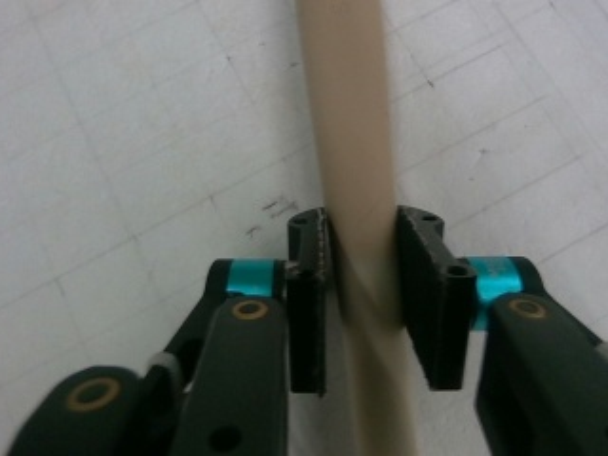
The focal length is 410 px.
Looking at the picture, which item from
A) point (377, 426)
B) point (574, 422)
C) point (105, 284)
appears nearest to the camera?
point (574, 422)

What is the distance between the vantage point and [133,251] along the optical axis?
0.117 m

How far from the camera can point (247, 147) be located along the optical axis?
120 mm

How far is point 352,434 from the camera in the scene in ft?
0.342

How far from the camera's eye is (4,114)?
12.8 cm

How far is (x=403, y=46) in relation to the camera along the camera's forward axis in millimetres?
122

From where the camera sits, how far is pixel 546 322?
2.33 inches

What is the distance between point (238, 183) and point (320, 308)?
0.197 ft

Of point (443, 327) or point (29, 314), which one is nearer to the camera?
point (443, 327)

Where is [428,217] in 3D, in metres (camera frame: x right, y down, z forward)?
(0.027, -0.002, 0.087)

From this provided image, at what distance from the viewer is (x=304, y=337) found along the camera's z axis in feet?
0.227

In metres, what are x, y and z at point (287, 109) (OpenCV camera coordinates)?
(-0.005, -0.035, 0.121)

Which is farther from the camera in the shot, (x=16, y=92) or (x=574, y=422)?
(x=16, y=92)

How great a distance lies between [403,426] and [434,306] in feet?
0.117

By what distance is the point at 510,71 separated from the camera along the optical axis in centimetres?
11.8

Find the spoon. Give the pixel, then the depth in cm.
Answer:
(350, 143), 9.2 cm

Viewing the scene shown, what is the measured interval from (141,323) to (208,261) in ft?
0.080

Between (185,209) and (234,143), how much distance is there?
2.4 cm
